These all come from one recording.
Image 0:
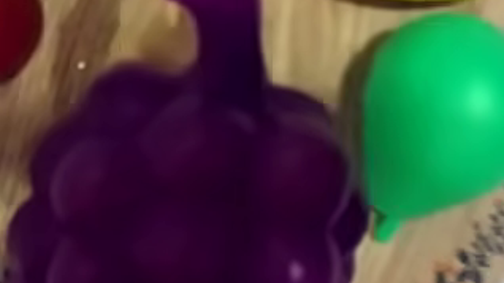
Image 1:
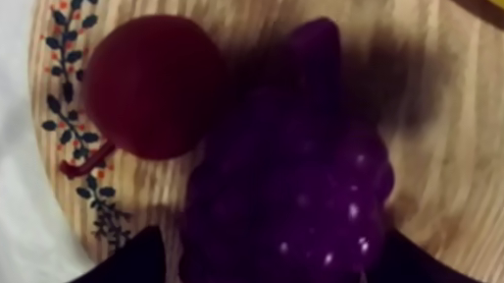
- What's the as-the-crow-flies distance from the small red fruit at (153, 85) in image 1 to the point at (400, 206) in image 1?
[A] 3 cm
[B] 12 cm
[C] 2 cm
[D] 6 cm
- B
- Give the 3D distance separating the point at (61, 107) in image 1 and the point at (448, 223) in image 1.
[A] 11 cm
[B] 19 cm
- B
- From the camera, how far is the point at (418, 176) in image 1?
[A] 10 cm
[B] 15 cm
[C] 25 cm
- B
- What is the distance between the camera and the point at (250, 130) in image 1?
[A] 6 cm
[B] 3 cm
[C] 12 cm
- C
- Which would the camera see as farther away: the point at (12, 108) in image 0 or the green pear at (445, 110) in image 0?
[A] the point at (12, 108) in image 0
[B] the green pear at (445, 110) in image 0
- A
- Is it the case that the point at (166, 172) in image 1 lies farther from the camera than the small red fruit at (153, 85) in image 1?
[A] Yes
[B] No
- A
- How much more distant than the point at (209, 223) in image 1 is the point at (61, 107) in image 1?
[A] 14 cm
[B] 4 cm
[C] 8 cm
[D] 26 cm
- B
